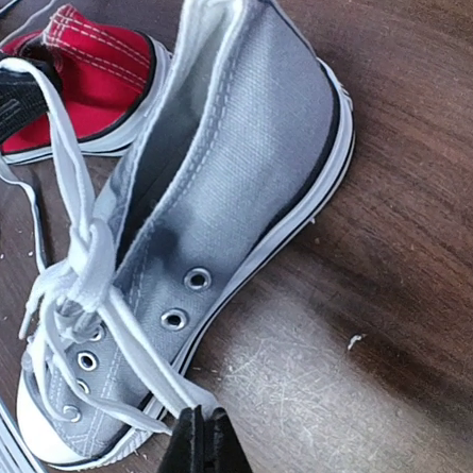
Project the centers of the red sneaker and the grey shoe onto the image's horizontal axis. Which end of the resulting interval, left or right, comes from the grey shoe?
right
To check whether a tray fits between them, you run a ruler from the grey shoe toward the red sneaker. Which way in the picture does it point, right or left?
left
